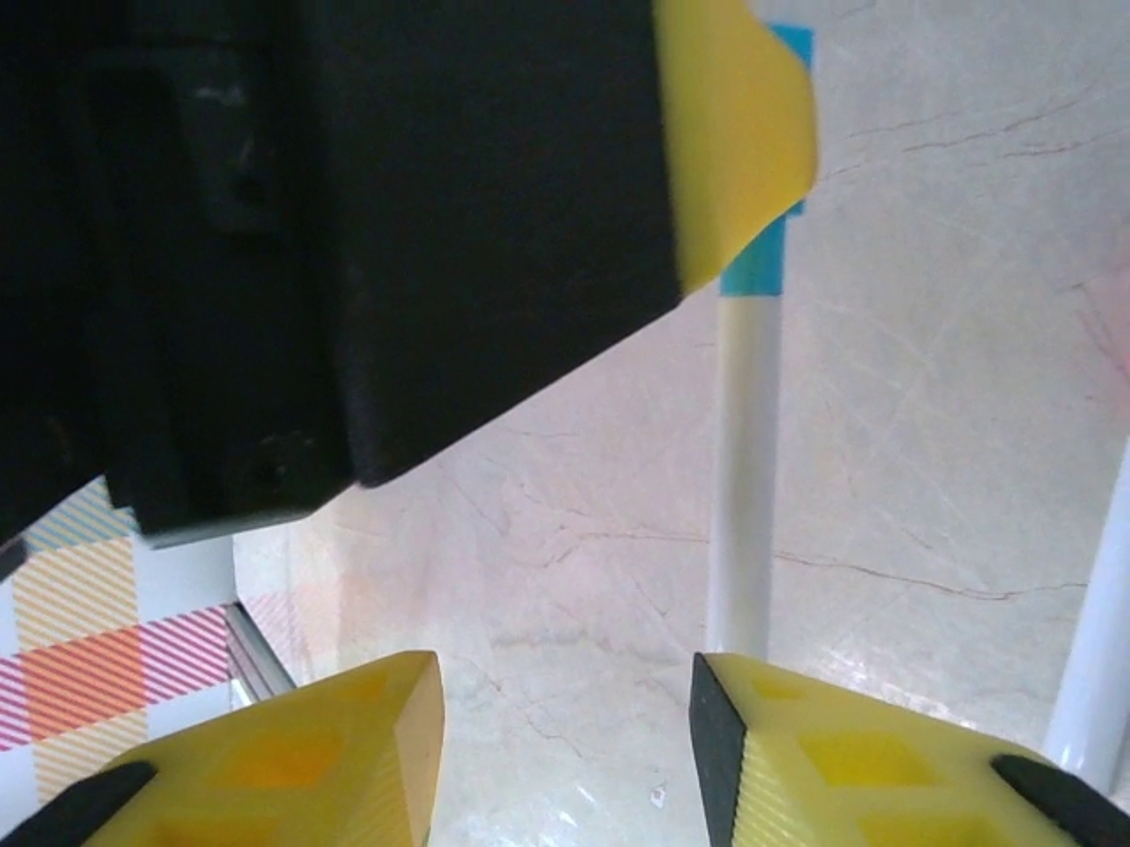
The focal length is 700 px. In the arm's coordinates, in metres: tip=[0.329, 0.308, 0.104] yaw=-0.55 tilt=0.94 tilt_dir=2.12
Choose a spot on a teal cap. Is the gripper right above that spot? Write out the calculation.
Teal cap: at (758, 265)
Where the gripper would land: (890, 563)
Gap right in the picture ≈ 0.013 m (measured parallel to the ground, though from here the point appears left of the landing spot)
Gap up in the picture ≈ 0.056 m
Picture right, in the arm's axes = (cos(yaw), sin(yaw)) = (cos(-0.55), sin(-0.55)) = (0.853, -0.523)
Picture up, in the arm's axes = (-sin(yaw), cos(yaw)) = (0.523, 0.853)
Move = gap right × picture right + gap up × picture up = 0.013 × (0.853, -0.523) + 0.056 × (0.523, 0.853) = (0.040, 0.041) m
New position = tip + move = (0.329, 0.308) + (0.040, 0.041) = (0.369, 0.349) m
Length of the move = √(0.040² + 0.041²) = 0.057 m
Lined up (within 0.02 m)? 0.057 ≥ 0.02, so no
